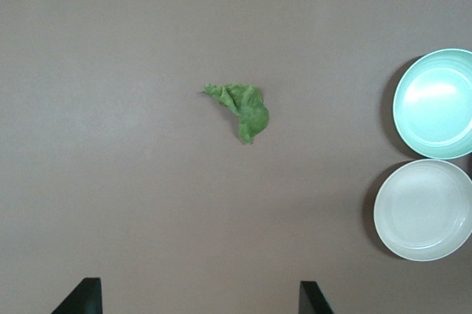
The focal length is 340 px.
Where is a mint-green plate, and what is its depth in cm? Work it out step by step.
Position in the image: (446, 94)
Edge pixels: (445, 49), (445, 159)
Apparent size = 159 - 49 = 110 px
Actual size ≈ 19.7 cm
Distance from the camera = focal length × actual size / apparent size = 340 × 19.7 / 110 = 60.9 cm
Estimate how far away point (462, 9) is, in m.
0.609
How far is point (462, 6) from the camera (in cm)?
60.8
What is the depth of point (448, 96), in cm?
62.2
